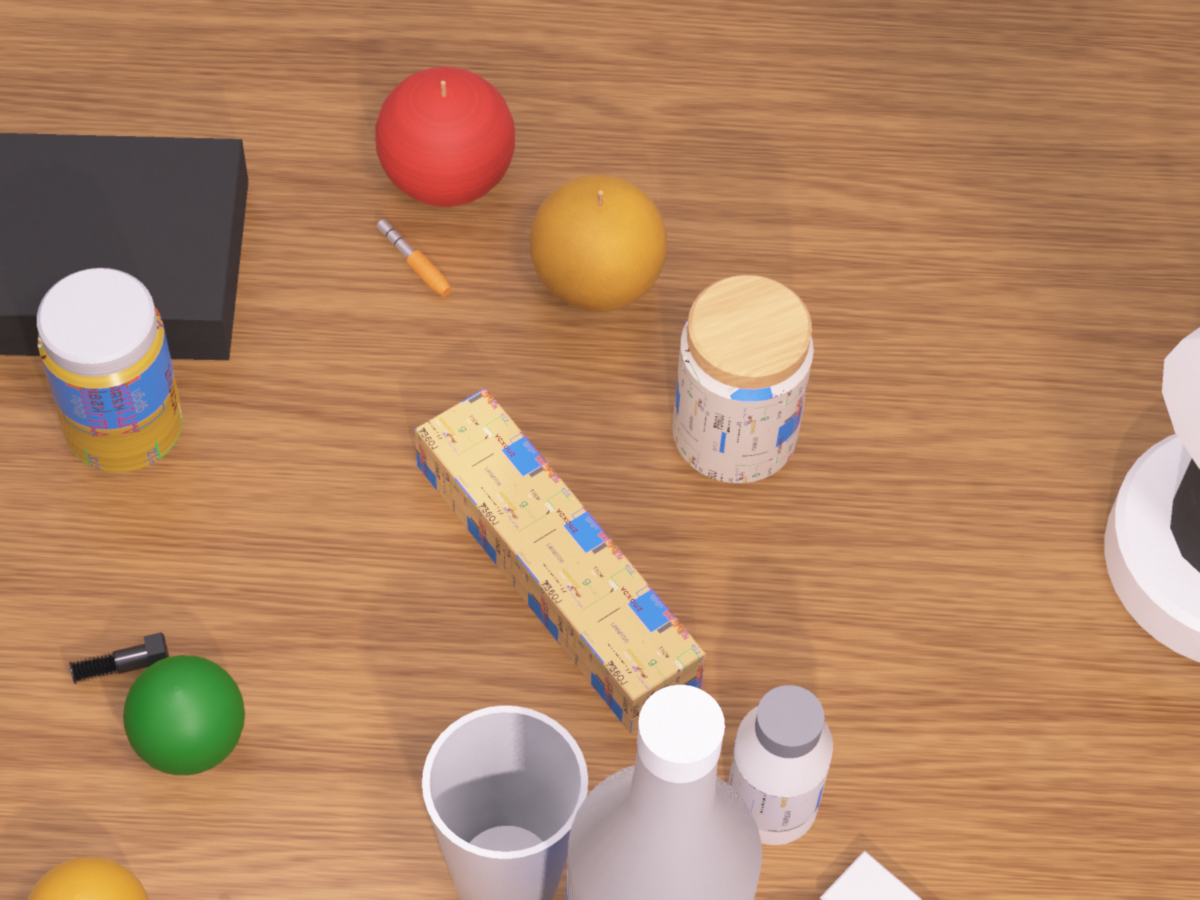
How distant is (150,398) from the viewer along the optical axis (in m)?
1.208

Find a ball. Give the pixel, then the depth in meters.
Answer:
[184,715], 1.126 meters

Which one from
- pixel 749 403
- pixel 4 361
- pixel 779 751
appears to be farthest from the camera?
pixel 4 361

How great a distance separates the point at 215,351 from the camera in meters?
1.285

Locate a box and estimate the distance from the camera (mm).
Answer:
[557,556], 1193 mm

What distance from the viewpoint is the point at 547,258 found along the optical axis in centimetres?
127.5

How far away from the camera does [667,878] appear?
3.008 ft

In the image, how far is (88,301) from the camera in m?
1.184

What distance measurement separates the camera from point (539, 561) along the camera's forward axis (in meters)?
1.192

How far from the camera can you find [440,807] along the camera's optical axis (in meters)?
1.087

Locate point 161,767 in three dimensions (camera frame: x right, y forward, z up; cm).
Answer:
(-20.4, 113.9, -14.8)

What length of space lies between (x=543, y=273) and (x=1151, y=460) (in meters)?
0.327

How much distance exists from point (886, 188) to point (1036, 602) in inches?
10.53

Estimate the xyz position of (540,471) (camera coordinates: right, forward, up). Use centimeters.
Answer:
(-3.0, 121.8, -1.1)

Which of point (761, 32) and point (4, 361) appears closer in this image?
point (4, 361)

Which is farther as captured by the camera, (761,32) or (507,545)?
(761,32)

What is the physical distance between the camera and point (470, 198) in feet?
4.342

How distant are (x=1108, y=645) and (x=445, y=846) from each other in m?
0.364

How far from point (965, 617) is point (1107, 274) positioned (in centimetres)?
23.3
